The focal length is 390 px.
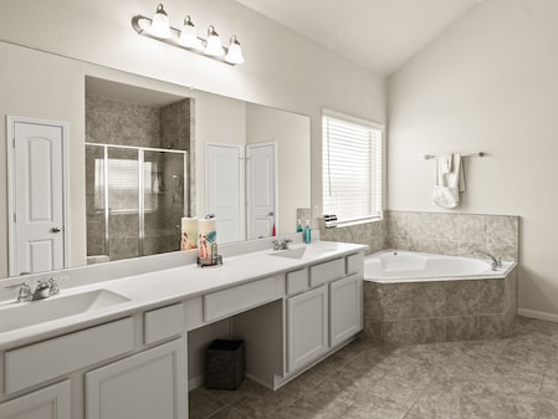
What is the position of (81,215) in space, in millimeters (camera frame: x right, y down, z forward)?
(-941, 24, 2010)

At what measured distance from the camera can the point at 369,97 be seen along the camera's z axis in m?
4.08

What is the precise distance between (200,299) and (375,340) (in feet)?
5.71

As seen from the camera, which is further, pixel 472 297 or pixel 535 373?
pixel 472 297

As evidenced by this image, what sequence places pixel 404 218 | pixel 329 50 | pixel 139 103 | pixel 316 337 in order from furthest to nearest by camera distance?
1. pixel 404 218
2. pixel 329 50
3. pixel 316 337
4. pixel 139 103

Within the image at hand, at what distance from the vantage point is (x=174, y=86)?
7.79ft

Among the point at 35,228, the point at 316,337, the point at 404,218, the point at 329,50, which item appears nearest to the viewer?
the point at 35,228

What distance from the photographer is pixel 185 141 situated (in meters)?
2.43

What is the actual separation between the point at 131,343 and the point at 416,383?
1.76 m

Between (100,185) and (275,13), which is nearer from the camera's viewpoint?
(100,185)

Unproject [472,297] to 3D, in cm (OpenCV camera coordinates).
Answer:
(160, 73, 306)

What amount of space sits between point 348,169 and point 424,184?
925mm

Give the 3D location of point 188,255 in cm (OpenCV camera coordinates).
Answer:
(-54, 28, 248)

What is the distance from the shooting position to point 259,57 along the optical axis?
113 inches

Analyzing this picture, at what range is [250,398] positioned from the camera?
241 cm

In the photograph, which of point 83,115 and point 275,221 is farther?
point 275,221

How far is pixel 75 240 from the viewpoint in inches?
78.7

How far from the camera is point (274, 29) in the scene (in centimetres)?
296

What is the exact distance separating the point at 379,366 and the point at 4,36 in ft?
9.19

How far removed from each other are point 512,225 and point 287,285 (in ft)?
8.12

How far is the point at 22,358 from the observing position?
55.6 inches

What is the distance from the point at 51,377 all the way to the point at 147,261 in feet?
2.85

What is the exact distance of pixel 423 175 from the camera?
13.5 feet
